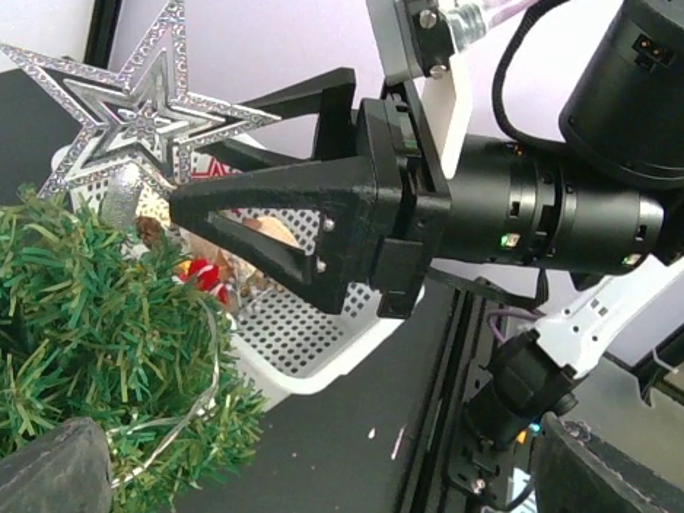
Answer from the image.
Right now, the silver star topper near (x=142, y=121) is 14.6 centimeters from the gripper tips.
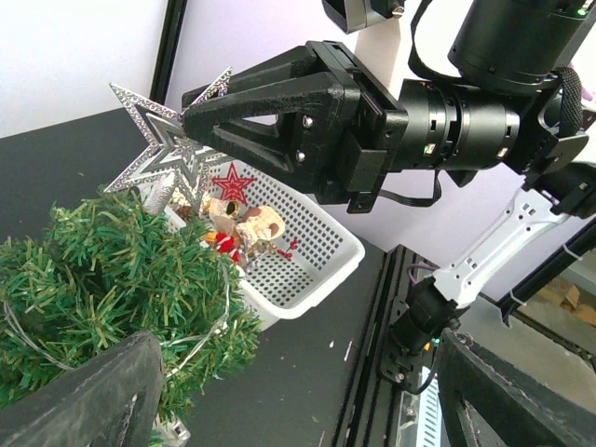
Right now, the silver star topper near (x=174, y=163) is 14.5 centimeters from the gripper tips.
